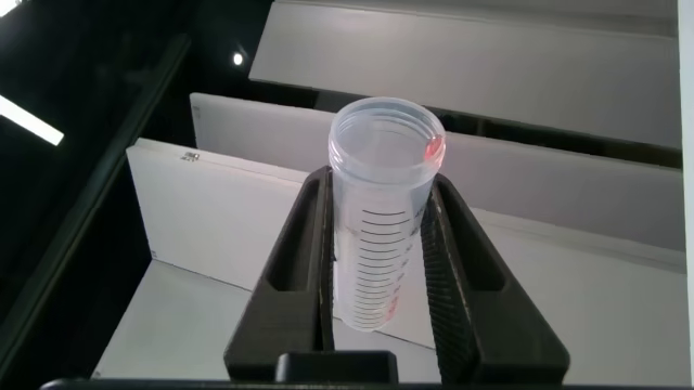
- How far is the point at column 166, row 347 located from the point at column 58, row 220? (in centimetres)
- Approx. 174.9 centimetres
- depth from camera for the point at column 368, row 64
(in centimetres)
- Approx. 148.8 centimetres
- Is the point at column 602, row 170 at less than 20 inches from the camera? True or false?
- False
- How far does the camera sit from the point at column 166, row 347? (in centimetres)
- Approx. 118.8 centimetres
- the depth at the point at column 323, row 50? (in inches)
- Approx. 60.9 inches
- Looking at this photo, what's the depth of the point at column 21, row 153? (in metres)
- Approx. 2.052 metres
